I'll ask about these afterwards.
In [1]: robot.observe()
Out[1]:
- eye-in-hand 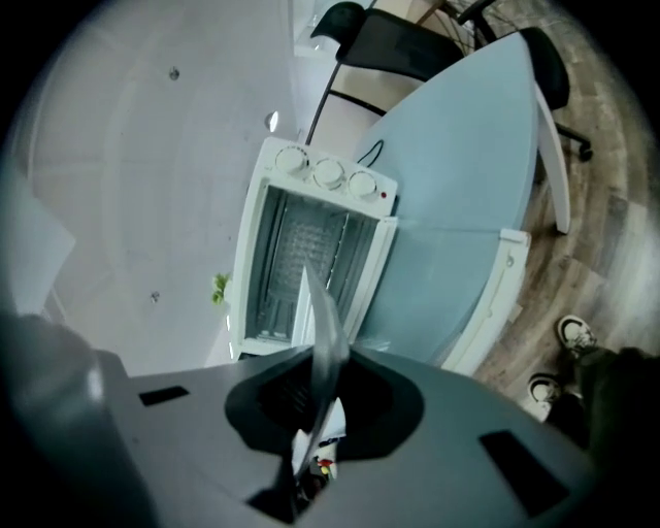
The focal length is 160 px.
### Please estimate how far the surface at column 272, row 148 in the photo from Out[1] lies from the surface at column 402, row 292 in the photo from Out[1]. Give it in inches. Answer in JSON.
{"value_in": 12.5}

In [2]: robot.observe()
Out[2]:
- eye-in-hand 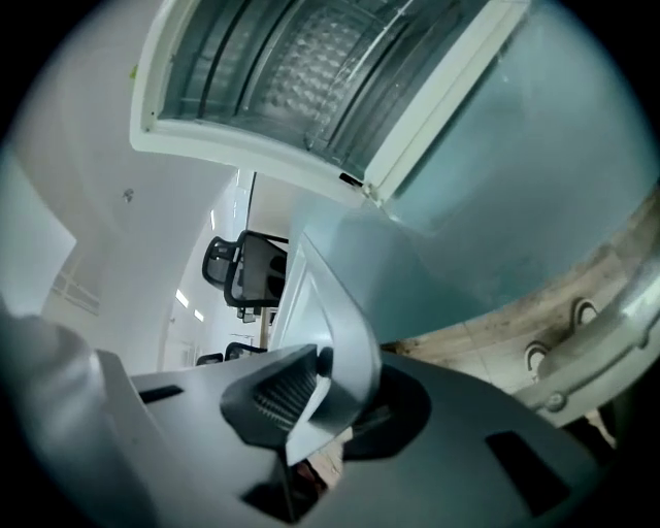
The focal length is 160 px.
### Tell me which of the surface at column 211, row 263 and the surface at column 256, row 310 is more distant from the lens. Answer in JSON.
{"value": "surface at column 256, row 310"}

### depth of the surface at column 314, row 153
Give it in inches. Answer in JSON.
{"value_in": 5.4}

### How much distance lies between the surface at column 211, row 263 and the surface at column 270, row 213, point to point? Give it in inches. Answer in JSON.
{"value_in": 18.7}

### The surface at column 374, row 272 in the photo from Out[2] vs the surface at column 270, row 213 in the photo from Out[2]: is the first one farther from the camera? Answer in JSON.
{"value": false}

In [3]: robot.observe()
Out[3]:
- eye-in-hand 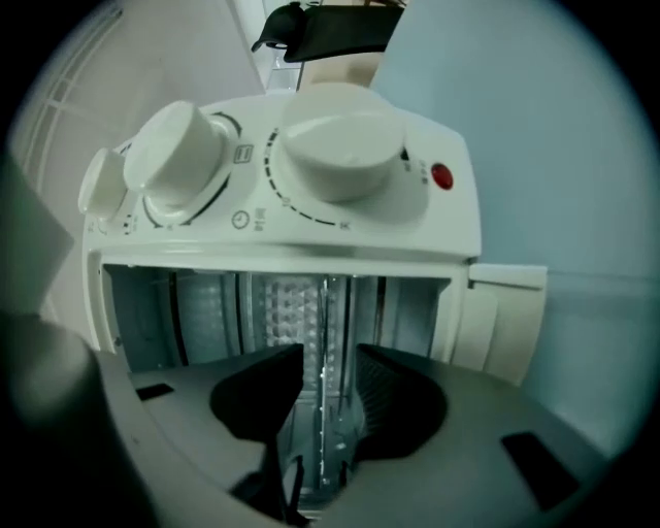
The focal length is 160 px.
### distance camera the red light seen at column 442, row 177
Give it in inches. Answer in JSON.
{"value_in": 2.1}

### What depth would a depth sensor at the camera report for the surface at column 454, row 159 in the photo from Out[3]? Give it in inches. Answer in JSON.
{"value_in": 2.1}

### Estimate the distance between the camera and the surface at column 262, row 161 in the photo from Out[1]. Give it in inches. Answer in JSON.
{"value_in": 8.2}

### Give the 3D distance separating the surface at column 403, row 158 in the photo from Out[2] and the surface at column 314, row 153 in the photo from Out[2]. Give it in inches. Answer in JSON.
{"value_in": 3.4}

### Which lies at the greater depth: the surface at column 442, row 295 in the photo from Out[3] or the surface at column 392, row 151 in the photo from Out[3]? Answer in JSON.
{"value": "surface at column 442, row 295 in the photo from Out[3]"}

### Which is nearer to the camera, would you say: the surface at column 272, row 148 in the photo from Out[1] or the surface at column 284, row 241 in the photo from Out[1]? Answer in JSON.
{"value": "surface at column 272, row 148 in the photo from Out[1]"}

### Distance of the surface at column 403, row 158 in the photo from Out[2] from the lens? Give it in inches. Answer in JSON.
{"value_in": 4.4}

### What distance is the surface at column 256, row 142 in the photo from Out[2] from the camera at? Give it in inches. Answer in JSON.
{"value_in": 4.0}

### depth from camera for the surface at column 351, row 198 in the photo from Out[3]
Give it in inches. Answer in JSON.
{"value_in": 1.9}

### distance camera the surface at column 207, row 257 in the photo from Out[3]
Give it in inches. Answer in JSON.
{"value_in": 2.3}

